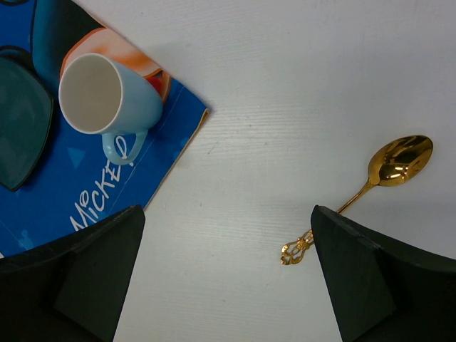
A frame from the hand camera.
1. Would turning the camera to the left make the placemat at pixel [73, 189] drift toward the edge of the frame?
no
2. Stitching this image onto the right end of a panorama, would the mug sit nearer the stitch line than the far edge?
yes
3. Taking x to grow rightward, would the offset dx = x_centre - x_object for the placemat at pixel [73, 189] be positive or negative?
positive
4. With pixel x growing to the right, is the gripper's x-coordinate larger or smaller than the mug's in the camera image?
larger
